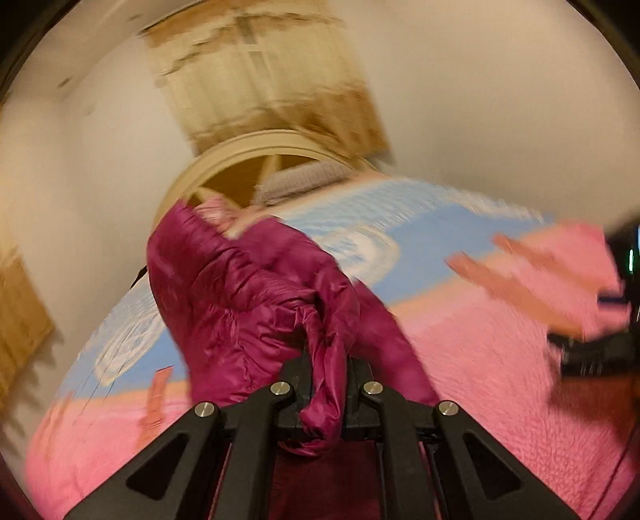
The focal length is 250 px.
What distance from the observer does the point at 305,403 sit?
0.070 metres

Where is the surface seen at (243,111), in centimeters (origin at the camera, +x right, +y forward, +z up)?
(-56.0, 140.5, 117.1)

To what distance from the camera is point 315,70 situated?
51.40 inches

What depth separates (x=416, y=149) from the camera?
172.4 cm

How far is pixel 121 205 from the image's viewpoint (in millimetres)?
1485

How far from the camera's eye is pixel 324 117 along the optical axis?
1.495 m

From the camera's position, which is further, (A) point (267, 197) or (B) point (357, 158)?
(B) point (357, 158)

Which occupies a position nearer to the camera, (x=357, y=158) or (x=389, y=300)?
(x=389, y=300)

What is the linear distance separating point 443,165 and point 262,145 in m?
1.444

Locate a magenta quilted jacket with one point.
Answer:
[256,303]

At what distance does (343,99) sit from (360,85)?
0.632 ft

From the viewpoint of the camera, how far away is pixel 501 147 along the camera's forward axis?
3.397ft

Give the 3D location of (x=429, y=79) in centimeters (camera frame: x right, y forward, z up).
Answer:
(79.2, 125.8, 145.1)

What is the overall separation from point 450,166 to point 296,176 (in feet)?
4.059

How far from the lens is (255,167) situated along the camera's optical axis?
157.0 cm

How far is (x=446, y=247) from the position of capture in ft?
1.378

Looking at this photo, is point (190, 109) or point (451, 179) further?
point (451, 179)

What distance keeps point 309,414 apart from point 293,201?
132.5cm
